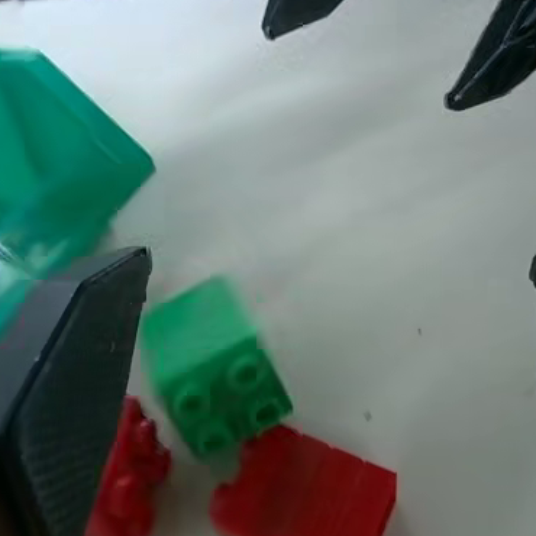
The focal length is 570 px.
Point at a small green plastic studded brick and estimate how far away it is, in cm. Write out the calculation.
Position in the image: (213, 378)
Edges: (158, 394), (259, 343)
Size in pixels = √((259 - 158)² + (394 - 343)²) = 113 px
Real size ≈ 2.9 cm
Depth = focal length × real size / size in pixels = 570 × 2.9 / 113 = 14.6 cm
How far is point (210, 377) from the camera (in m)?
0.151
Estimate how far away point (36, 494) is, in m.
0.060
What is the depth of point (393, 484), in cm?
15.2
